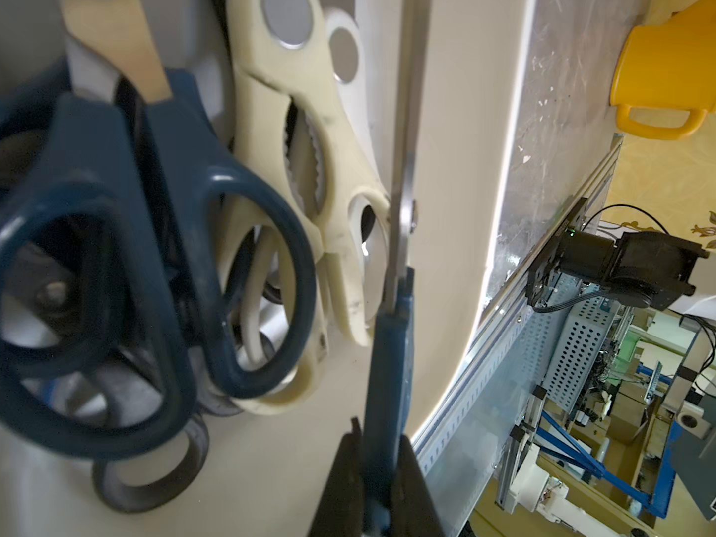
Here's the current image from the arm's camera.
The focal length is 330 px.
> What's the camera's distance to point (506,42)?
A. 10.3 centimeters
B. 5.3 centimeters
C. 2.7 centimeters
A. 10.3 centimeters
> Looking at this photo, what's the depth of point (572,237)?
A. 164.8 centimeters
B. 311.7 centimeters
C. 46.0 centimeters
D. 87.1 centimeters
C. 46.0 centimeters
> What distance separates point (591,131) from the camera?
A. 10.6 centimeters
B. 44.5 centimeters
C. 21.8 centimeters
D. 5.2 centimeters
B. 44.5 centimeters
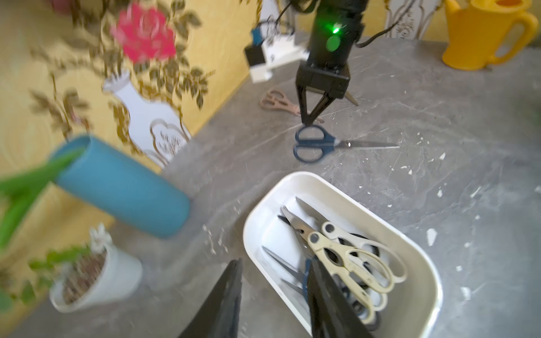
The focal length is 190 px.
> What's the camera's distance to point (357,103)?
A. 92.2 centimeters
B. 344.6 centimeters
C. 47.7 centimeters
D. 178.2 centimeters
C. 47.7 centimeters
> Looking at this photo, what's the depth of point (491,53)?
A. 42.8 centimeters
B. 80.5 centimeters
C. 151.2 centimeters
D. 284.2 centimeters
A. 42.8 centimeters
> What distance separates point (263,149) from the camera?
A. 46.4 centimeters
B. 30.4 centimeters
A. 46.4 centimeters
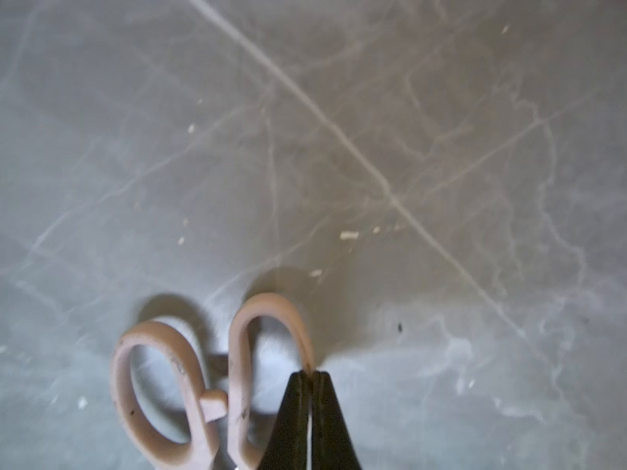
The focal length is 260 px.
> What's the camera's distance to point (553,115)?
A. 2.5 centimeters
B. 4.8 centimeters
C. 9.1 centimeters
C. 9.1 centimeters
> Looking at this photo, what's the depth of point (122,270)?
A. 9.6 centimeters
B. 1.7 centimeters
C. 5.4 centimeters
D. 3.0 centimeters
A. 9.6 centimeters
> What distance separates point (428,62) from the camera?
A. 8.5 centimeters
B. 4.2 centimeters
A. 8.5 centimeters
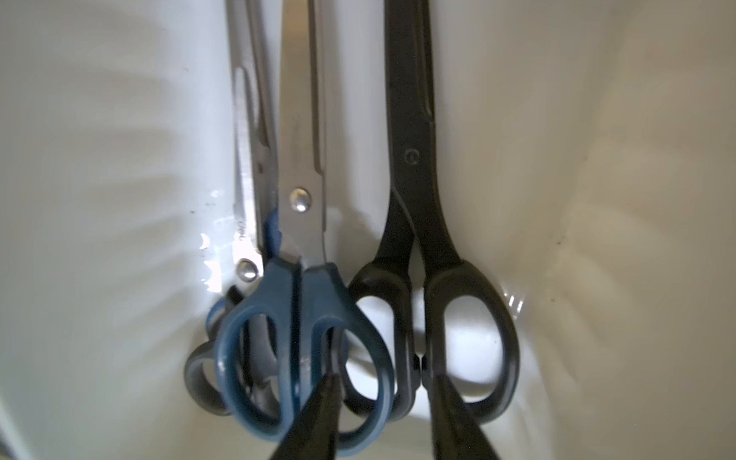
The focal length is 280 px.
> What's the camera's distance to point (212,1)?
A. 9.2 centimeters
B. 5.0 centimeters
A. 9.2 centimeters
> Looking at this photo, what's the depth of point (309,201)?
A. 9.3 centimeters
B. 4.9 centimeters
A. 9.3 centimeters
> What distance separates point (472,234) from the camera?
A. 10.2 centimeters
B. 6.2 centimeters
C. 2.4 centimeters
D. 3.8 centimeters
A. 10.2 centimeters
